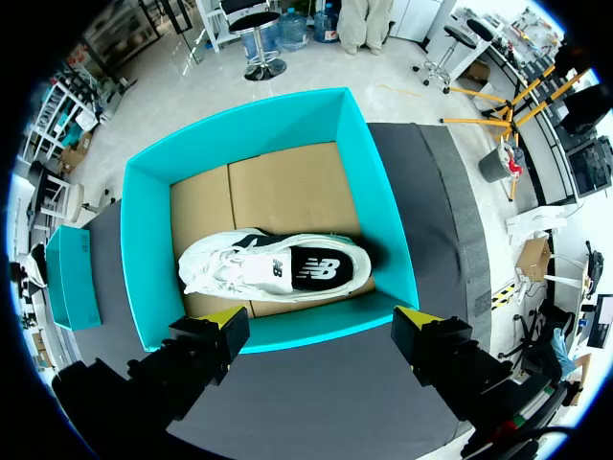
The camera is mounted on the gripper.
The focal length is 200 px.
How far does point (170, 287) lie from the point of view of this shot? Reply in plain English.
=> From where the picture was taken, point (170, 287) is about 279 mm away.
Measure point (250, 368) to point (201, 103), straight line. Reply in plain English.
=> The 3D distance between point (250, 368) and point (201, 103) comes to 1901 mm.
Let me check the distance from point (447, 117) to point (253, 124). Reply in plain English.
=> distance from point (447, 117) to point (253, 124) is roughly 1829 mm
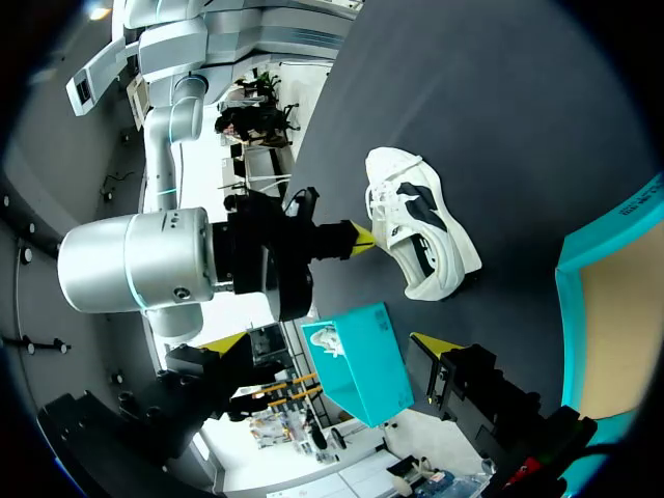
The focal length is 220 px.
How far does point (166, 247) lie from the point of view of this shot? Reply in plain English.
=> From where the picture was taken, point (166, 247) is about 143 mm away.
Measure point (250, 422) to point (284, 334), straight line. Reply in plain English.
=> The 3D distance between point (250, 422) and point (284, 334) comes to 1663 mm.
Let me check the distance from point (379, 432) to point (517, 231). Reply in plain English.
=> distance from point (379, 432) to point (517, 231) is roughly 3117 mm
